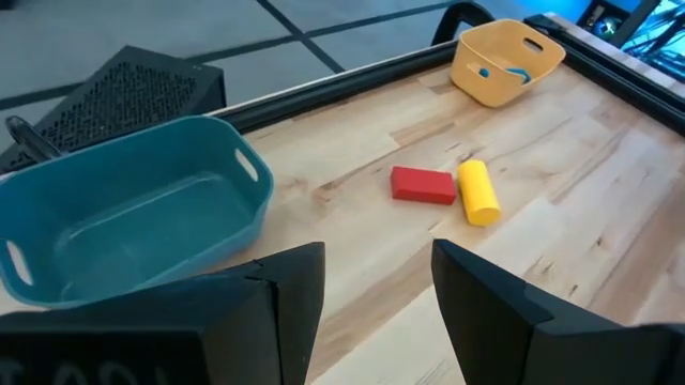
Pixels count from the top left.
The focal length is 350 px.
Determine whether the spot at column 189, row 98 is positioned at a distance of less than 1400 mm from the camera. yes
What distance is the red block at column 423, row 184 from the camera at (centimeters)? ~33.5 cm
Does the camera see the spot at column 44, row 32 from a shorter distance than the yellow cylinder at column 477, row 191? no
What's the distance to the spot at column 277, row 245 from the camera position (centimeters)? ~28.3 cm
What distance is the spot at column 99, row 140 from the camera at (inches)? ~25.1 in
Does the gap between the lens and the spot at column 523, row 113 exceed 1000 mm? no
